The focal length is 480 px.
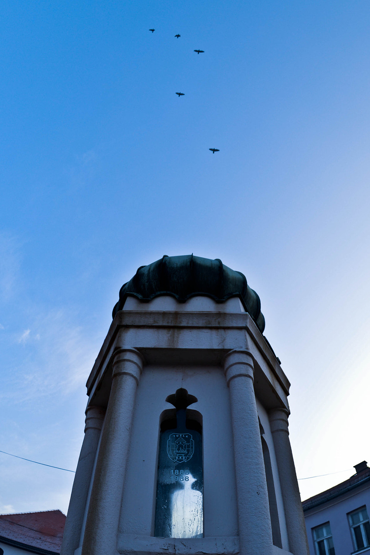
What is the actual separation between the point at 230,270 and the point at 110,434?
3.32 metres

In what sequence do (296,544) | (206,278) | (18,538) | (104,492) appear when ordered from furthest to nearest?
(18,538)
(206,278)
(296,544)
(104,492)

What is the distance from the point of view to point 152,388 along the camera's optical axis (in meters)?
6.33

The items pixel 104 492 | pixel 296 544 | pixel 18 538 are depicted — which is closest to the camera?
pixel 104 492

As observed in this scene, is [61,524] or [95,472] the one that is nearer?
[95,472]

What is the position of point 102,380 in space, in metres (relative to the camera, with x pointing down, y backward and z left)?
(1.56, -7.17, 1.23)

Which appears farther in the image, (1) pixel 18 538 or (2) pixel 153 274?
(1) pixel 18 538

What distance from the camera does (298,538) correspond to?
6.09m

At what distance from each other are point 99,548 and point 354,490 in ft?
53.2

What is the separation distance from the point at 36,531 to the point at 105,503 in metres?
33.1

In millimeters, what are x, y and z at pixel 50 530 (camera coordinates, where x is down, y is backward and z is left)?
(18058, -33608, 9590)

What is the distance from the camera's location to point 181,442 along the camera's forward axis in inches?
238

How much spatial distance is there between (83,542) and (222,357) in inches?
108

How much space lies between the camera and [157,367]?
6.55 metres

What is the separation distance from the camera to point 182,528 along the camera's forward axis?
5398 mm

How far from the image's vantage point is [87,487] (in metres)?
6.82

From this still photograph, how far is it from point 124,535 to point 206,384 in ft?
6.87

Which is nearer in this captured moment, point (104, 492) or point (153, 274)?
point (104, 492)

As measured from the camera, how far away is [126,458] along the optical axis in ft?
17.9

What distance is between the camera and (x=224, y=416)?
6.03 metres

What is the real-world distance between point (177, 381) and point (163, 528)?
179cm

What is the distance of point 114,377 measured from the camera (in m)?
6.12

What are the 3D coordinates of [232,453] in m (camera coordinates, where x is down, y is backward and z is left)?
(2.13, -5.67, -0.57)
